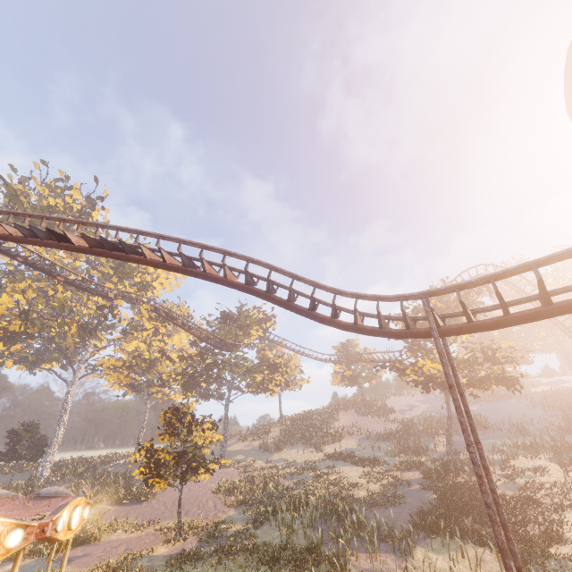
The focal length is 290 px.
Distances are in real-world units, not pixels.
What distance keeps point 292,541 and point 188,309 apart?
123 feet

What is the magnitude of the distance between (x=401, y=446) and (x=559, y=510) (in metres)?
15.4

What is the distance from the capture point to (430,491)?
66.2 ft

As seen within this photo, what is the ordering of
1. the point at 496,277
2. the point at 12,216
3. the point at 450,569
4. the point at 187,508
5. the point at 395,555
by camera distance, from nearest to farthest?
the point at 496,277 < the point at 450,569 < the point at 395,555 < the point at 187,508 < the point at 12,216

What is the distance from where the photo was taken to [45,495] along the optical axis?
8383 millimetres

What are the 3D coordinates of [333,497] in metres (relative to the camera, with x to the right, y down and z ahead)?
(3.51, 15.52, 21.00)

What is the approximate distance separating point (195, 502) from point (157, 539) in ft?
18.2

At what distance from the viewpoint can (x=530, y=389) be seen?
5778 centimetres

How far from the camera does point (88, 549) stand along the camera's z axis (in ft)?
53.6

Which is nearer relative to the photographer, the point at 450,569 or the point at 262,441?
the point at 450,569

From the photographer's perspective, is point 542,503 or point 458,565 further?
point 542,503

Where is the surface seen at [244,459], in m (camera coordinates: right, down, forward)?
(-5.08, 21.25, 34.97)

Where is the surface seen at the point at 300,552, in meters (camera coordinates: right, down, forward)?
(0.72, 12.98, 13.91)

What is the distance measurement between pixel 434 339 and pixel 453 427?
33403 millimetres

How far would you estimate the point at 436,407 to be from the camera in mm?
46719

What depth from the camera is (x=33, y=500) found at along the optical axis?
26.7ft

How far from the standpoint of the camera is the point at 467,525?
14.8 m

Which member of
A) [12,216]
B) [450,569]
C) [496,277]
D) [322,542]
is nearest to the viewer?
[496,277]

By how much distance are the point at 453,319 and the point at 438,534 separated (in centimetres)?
1665

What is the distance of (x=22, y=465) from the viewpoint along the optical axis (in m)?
38.2

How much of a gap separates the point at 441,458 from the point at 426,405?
25164 millimetres

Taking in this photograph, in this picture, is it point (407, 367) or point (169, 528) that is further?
point (407, 367)

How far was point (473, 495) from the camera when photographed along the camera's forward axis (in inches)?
712
